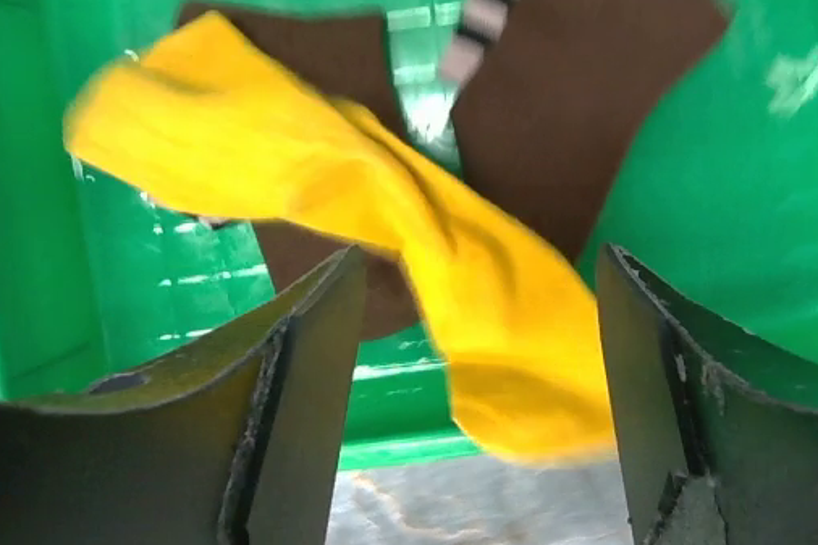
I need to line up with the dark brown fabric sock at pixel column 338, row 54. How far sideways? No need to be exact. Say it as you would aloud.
Left by sixty-four millimetres

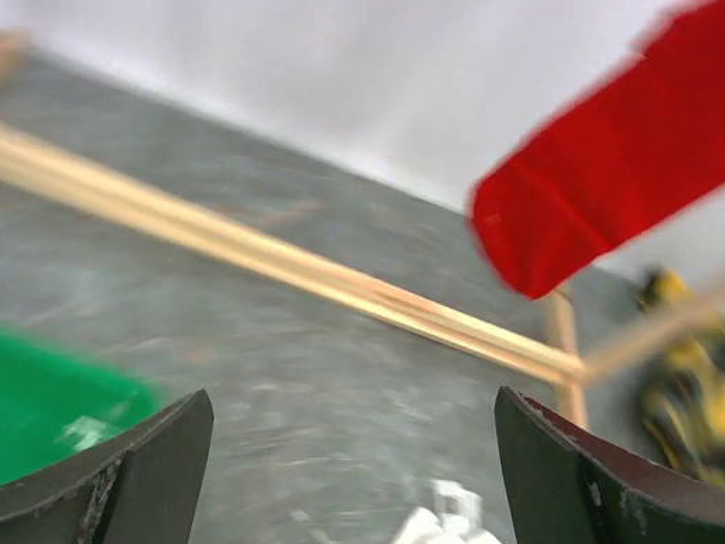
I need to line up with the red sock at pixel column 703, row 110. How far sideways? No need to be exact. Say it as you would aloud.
Right by one hundred fifty-nine millimetres

